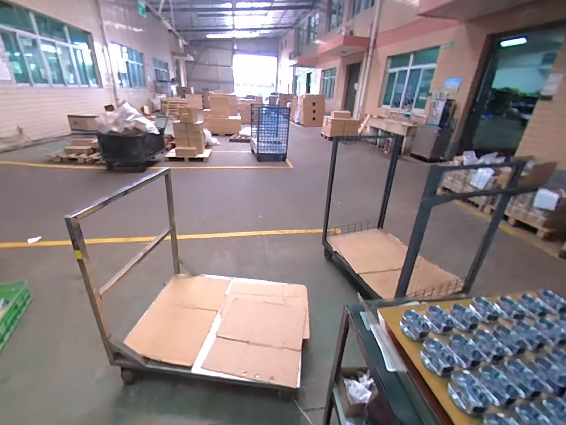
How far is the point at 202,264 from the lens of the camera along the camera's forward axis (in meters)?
2.30

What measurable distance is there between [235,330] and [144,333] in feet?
1.60

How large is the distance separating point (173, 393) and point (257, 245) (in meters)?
1.39

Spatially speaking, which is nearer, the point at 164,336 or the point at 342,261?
the point at 164,336

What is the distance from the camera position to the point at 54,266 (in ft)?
7.06

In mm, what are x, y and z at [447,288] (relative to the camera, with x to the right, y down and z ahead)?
(1072, 497, 1681)

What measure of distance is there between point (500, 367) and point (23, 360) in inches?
81.81

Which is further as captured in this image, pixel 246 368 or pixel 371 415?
pixel 246 368

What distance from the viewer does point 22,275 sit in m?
2.00

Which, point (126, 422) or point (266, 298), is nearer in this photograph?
point (126, 422)

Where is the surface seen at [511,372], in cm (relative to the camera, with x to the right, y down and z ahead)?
(54.9, 38.3, 61.8)

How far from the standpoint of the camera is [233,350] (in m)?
1.37

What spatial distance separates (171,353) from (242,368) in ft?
1.24

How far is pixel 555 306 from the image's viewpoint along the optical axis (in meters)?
0.81

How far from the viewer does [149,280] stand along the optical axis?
2.10m

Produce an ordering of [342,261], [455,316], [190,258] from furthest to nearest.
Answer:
1. [190,258]
2. [342,261]
3. [455,316]

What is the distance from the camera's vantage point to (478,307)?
31.14 inches

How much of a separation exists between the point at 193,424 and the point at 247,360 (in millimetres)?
348

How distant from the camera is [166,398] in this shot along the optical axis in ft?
4.27

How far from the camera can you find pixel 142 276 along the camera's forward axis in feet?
6.75

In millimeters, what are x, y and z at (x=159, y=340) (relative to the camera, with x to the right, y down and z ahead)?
(-664, 685, 1384)

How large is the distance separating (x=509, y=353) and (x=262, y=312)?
1.16 meters

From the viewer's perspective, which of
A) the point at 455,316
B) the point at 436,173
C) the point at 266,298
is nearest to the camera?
the point at 455,316
